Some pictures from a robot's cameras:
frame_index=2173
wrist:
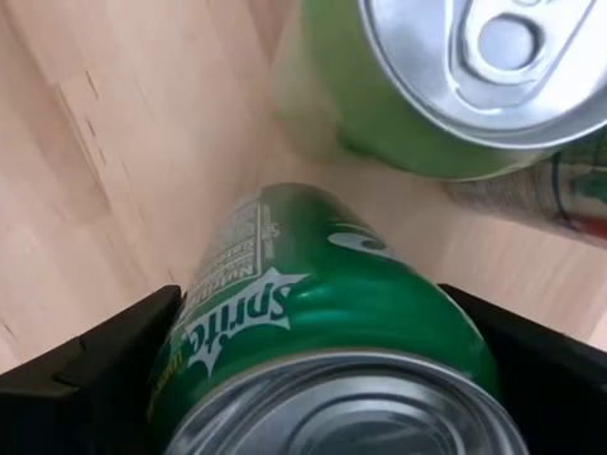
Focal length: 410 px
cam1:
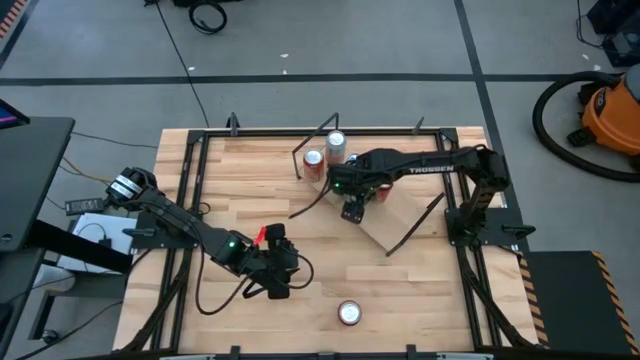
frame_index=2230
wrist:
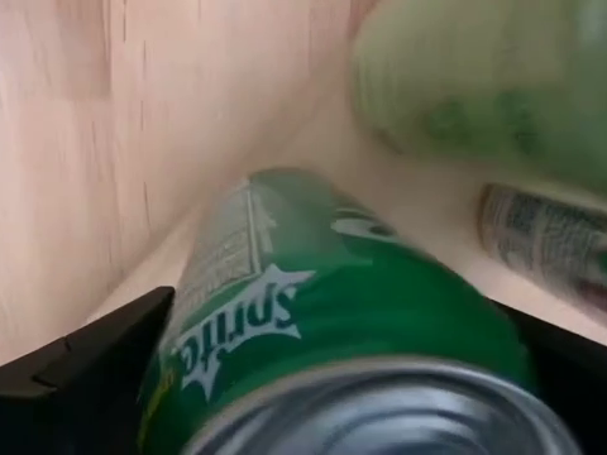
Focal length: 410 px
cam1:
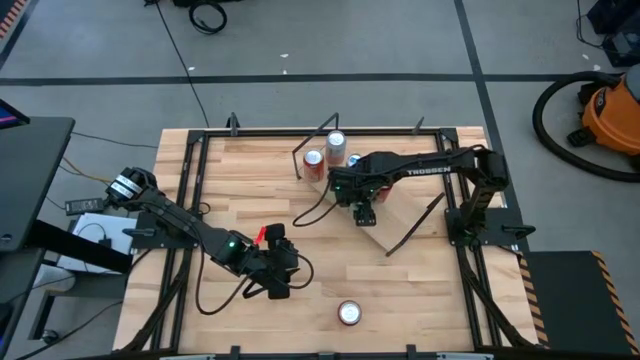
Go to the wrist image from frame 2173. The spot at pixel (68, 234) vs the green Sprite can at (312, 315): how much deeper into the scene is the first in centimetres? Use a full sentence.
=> The depth of the spot at pixel (68, 234) exceeds that of the green Sprite can at (312, 315) by 16.0 centimetres.
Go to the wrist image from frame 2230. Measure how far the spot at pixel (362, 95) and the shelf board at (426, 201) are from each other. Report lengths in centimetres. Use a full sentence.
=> The direct distance between the spot at pixel (362, 95) and the shelf board at (426, 201) works out to 5.1 centimetres.
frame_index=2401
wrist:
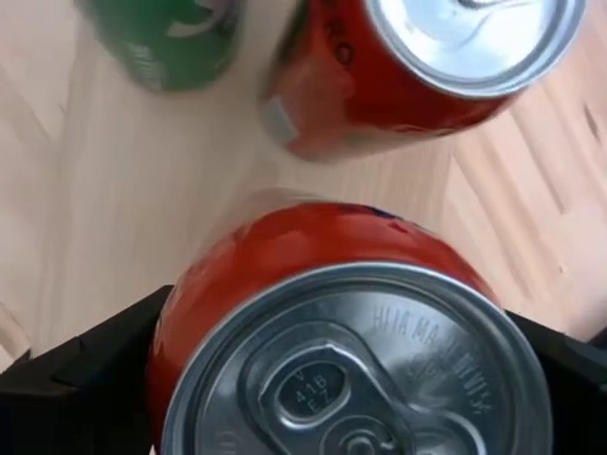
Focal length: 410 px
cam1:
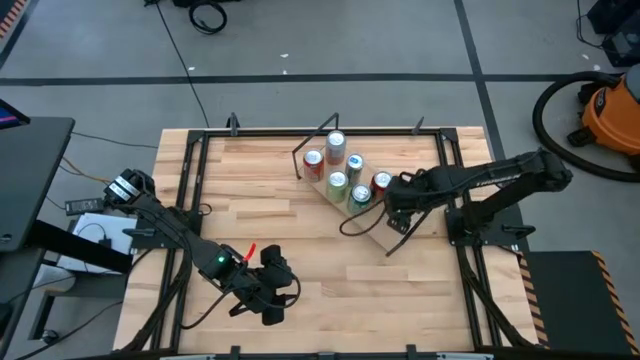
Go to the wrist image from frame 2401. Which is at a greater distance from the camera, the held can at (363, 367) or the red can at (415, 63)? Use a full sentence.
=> Of the held can at (363, 367) and the red can at (415, 63), the more distant from the viewpoint is the red can.
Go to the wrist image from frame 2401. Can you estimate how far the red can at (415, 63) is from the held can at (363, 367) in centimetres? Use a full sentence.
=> Measured point to point, the held can at (363, 367) and the red can at (415, 63) are 6.4 centimetres apart.
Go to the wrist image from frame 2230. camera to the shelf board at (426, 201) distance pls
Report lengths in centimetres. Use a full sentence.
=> The camera sees the shelf board at (426, 201) at a depth of 17.4 centimetres.
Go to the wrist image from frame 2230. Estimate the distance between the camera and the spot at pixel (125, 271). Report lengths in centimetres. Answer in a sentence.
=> The distance from the camera to the spot at pixel (125, 271) comes out to 20.6 centimetres.
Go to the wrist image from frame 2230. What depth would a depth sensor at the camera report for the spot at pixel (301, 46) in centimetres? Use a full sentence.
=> The camera sees the spot at pixel (301, 46) at a depth of 19.3 centimetres.
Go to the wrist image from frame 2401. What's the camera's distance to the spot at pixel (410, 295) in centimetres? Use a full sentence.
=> From the lens, the spot at pixel (410, 295) is about 6.5 centimetres away.
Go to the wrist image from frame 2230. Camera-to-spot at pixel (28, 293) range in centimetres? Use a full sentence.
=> Relative to the camera, the spot at pixel (28, 293) sits at a depth of 20.1 centimetres.
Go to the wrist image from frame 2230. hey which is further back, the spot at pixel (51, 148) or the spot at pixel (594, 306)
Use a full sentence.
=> Seen from the camera, of the spot at pixel (51, 148) and the spot at pixel (594, 306) the further one is the spot at pixel (51, 148).
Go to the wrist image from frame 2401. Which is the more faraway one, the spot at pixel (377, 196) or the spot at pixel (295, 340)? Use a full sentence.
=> Comparing the spot at pixel (377, 196) with the spot at pixel (295, 340), the object at greater depth is the spot at pixel (377, 196).
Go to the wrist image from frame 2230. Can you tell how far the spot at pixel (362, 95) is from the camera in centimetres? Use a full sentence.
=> The camera depth at the spot at pixel (362, 95) is 15.9 centimetres.
